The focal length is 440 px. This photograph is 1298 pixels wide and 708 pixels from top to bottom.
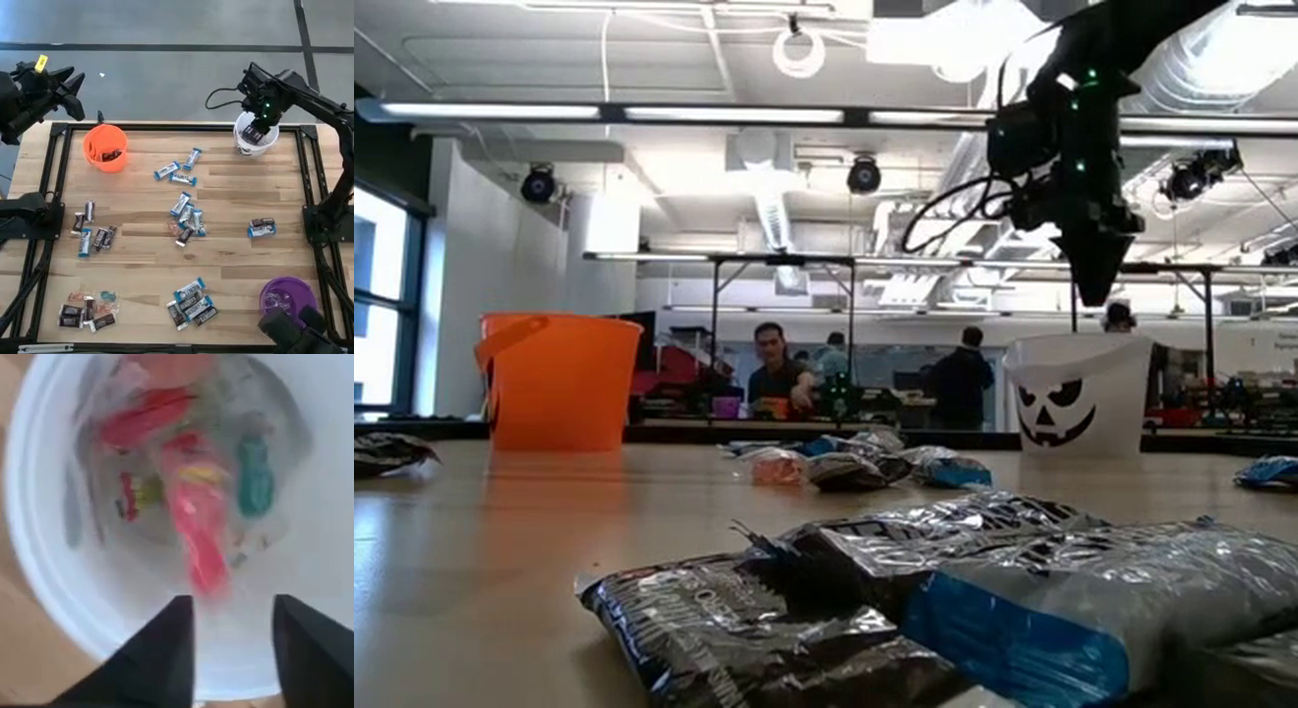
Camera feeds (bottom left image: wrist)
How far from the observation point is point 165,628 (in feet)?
0.278

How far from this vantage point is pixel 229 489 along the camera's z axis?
0.739 ft

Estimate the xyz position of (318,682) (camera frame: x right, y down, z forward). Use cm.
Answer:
(2.4, 2.6, 7.4)

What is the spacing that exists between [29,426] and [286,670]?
0.313ft

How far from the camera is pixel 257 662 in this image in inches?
6.35

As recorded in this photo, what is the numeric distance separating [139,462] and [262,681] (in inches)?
4.59

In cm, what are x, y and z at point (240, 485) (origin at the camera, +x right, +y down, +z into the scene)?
(3.4, -2.4, 23.1)

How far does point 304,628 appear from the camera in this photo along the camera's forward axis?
0.272 feet

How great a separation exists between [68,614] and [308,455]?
0.486 ft

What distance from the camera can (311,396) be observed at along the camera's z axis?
0.212m

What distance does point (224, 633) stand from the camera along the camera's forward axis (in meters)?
0.173

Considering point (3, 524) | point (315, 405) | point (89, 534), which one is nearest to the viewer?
point (89, 534)

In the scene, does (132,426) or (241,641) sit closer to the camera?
(241,641)

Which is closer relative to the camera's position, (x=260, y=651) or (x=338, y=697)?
(x=338, y=697)

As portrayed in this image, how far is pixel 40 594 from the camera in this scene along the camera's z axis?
0.140 metres

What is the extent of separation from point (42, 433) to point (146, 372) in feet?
0.255

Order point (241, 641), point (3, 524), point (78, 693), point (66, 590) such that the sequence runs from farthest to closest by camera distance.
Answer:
1. point (3, 524)
2. point (241, 641)
3. point (66, 590)
4. point (78, 693)

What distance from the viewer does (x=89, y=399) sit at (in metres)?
0.178

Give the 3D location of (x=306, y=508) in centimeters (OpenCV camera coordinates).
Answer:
(5.7, -1.0, 19.0)

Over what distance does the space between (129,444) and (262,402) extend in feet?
0.240

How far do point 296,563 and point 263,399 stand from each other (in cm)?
9.2

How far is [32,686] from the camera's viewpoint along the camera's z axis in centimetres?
27.5
